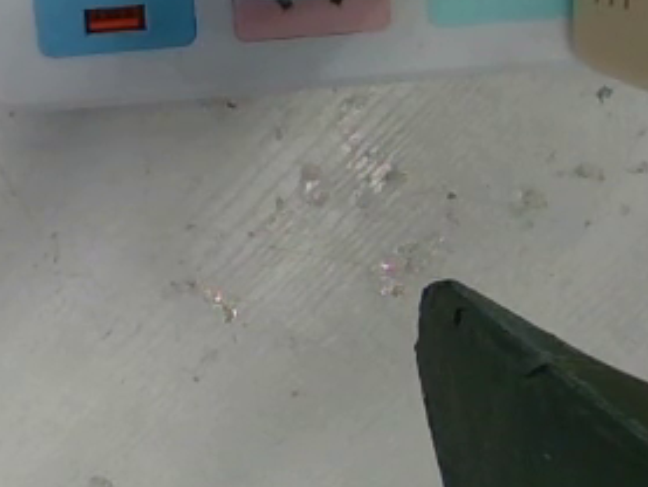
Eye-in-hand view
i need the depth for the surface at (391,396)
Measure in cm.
About 28.1 cm from the camera.

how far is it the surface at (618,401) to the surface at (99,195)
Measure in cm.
Estimated: 17.1 cm.

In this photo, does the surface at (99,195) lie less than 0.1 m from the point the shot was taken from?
no

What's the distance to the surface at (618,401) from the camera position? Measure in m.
0.103 m or so.

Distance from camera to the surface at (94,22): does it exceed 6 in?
yes

